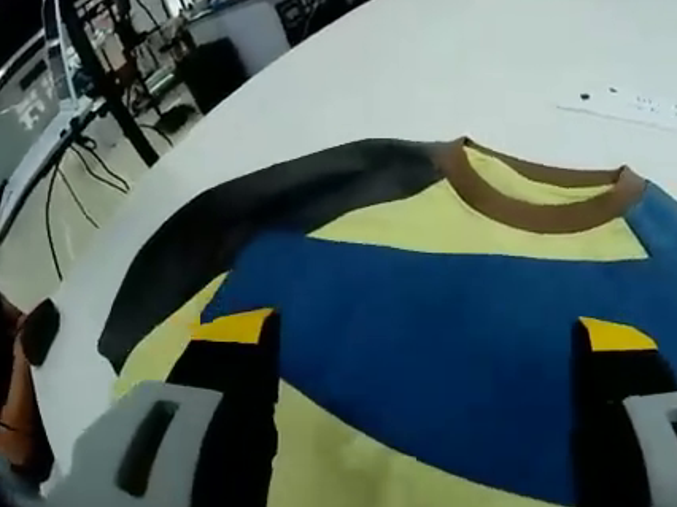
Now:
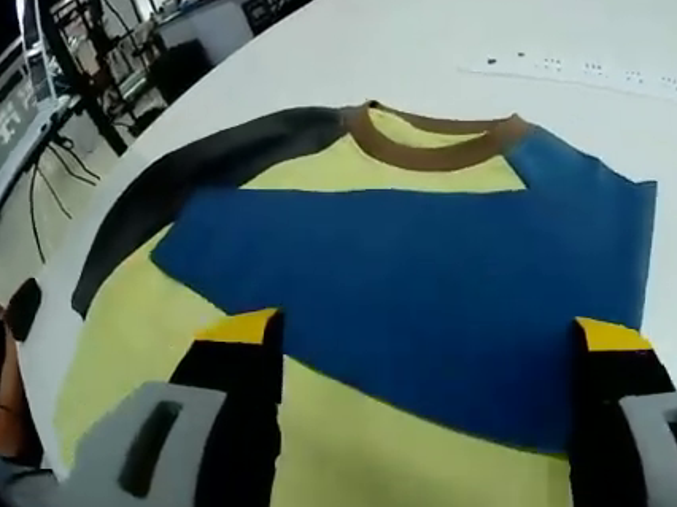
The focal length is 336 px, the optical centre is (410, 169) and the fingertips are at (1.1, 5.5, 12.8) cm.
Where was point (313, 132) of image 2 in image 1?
[398, 172]
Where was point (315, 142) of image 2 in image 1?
[402, 185]
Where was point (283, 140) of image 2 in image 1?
[358, 178]
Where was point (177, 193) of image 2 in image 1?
[228, 232]
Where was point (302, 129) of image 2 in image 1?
[382, 167]
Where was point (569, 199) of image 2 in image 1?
out of view
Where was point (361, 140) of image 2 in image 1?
[461, 188]
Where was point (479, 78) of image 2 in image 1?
[568, 115]
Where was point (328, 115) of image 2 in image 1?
[414, 152]
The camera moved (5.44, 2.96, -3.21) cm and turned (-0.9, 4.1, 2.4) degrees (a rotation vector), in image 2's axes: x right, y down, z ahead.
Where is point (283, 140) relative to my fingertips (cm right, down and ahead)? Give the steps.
Same point in image 1: (358, 178)
Lens distortion: too large to triangulate
Estimated depth ~ 26.9 cm
Right of the camera ~ -10.7 cm
Down from the camera ~ -2.4 cm
From the fingertips = (right, down, depth) - fingertips = (-10.7, -2.4, 26.9) - (1.1, 5.5, 12.8) = (-11.8, -7.9, 14.1) cm
Between the fingers? no
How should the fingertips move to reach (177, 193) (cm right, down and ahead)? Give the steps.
Same point in image 1: (228, 232)
Lens distortion: too large to triangulate
Estimated depth ~ 24.6 cm
Right of the camera ~ -20.7 cm
Down from the camera ~ 2.1 cm
From the fingertips = (right, down, depth) - fingertips = (-20.7, 2.1, 24.6) - (1.1, 5.5, 12.8) = (-21.8, -3.4, 11.8) cm
Between the fingers? no
